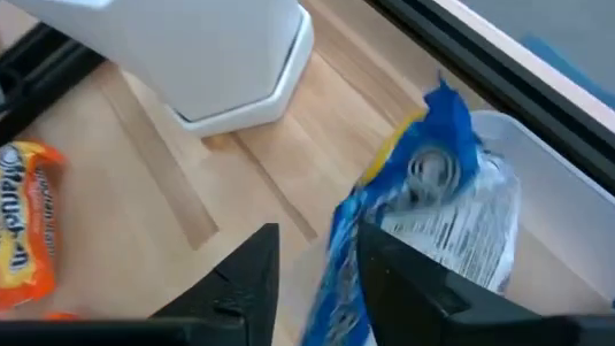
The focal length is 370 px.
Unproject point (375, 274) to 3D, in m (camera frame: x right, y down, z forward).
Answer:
(0.016, 0.024, 0.090)

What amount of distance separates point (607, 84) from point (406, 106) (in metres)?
0.109

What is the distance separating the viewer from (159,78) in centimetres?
19.6

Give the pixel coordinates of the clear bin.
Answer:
(581, 205)

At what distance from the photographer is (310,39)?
0.870ft

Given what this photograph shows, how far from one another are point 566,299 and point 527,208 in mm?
48

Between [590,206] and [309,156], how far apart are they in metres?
0.156

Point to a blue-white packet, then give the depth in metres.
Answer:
(443, 193), 0.140 metres

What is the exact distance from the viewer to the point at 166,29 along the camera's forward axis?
162 mm

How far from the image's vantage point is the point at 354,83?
0.846 ft

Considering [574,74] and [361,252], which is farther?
[574,74]

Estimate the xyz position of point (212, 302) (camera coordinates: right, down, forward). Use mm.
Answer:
(-16, 22, 62)

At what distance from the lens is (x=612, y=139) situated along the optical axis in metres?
0.199

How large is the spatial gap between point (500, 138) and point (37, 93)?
0.356m

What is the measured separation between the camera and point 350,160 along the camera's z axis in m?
0.242

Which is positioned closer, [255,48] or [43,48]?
[255,48]

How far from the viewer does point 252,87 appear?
23.2cm

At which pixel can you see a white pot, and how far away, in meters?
(213, 44), 0.186 meters

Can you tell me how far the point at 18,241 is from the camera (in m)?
0.245

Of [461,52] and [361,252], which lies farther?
[461,52]
